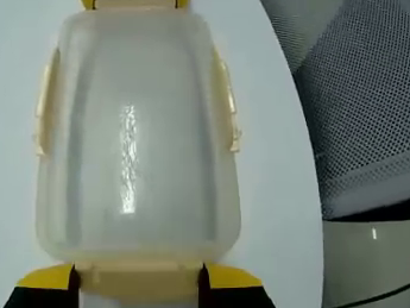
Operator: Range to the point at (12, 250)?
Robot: 14.0 cm
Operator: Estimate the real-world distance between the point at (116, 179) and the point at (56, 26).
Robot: 19.7 cm
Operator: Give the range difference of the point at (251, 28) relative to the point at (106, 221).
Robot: 13.7 cm
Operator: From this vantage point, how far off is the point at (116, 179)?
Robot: 13.3 cm
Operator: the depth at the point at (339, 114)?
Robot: 23.1 cm
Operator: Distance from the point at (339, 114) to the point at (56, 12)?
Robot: 32.3 cm
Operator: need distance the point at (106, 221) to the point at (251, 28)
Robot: 24.9 cm
